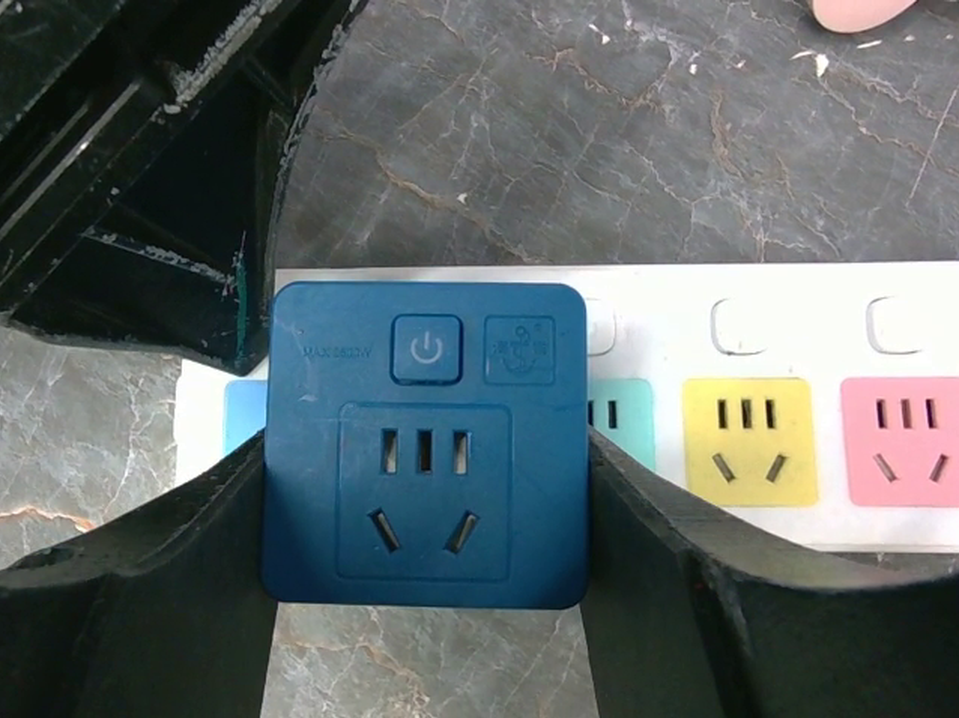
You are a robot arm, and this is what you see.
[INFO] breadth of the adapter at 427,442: 6 centimetres
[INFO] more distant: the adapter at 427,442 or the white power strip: the white power strip
